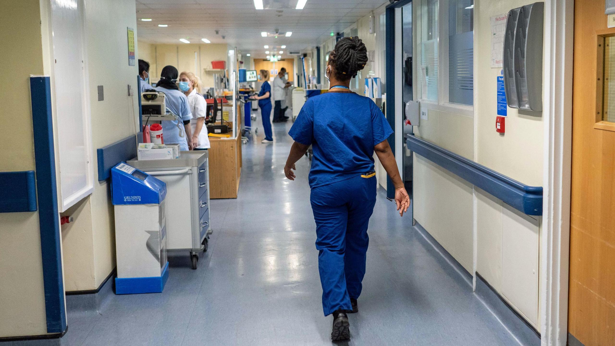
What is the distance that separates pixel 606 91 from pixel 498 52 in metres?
0.81

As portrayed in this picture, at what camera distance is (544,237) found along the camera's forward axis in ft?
7.79

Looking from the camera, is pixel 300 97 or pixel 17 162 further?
pixel 300 97

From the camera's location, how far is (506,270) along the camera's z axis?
284 centimetres

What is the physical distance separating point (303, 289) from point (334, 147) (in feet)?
3.91

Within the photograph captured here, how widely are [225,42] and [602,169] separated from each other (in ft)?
45.1

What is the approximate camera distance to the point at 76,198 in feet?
9.20

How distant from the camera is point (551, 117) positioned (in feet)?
7.40

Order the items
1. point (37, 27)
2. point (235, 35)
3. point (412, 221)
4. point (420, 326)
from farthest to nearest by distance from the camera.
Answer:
1. point (235, 35)
2. point (412, 221)
3. point (420, 326)
4. point (37, 27)

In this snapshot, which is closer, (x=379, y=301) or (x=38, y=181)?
(x=38, y=181)

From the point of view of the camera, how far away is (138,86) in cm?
425

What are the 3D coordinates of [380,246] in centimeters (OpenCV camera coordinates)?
(59, 59, 435)

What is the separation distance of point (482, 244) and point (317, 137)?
49.4 inches

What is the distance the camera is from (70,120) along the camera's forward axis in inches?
108

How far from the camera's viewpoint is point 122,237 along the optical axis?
336 cm

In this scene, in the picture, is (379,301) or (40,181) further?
(379,301)

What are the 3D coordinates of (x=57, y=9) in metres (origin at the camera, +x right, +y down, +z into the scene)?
(-1.19, -0.78, 2.57)

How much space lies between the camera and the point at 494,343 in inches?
105

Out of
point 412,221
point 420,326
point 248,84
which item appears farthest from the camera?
point 248,84

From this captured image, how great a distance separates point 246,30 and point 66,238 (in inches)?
349

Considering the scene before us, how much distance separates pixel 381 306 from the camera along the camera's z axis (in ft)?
10.4

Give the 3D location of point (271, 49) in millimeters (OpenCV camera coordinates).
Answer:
(-1329, -4525, 19922)

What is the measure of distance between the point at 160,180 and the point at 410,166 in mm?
4541
